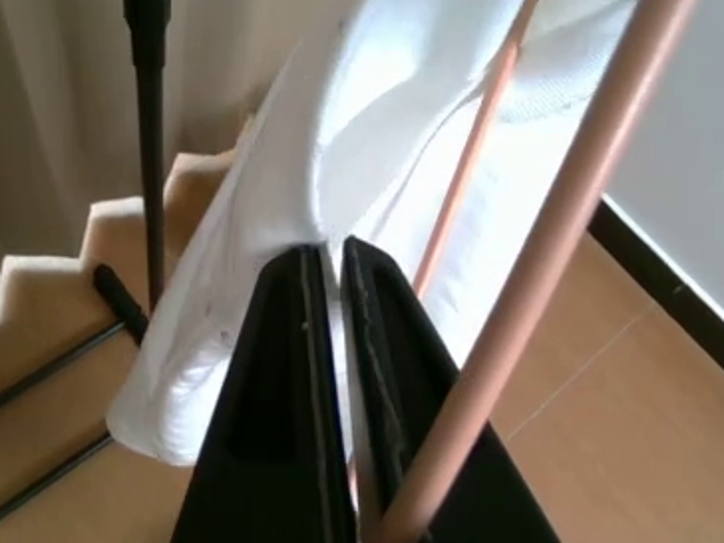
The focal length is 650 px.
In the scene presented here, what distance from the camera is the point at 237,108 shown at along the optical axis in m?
1.220

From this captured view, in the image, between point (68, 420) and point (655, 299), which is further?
point (655, 299)

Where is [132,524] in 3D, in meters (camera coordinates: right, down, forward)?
(-0.378, 0.417, 1.009)

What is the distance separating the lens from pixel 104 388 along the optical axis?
1.094 m

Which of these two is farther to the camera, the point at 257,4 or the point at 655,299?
the point at 655,299

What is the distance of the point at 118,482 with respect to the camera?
3.392 feet

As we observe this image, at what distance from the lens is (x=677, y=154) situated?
1285 mm

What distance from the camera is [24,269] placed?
1.164 m

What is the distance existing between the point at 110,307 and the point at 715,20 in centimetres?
113.4

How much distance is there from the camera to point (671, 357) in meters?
1.410

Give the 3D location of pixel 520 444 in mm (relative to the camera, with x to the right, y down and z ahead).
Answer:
(292, 327, 1248)

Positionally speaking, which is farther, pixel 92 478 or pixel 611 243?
pixel 611 243

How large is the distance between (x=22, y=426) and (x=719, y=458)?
1298 millimetres

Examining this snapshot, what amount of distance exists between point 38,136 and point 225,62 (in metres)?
0.343

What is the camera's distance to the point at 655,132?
51.00 inches

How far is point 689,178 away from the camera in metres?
1.290

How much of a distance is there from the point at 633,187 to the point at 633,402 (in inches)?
16.93

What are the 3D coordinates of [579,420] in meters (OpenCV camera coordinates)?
(0.413, 0.289, 1.295)

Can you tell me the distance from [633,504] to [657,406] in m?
0.213

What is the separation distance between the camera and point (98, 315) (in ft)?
3.803

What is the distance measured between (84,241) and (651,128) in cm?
110.1
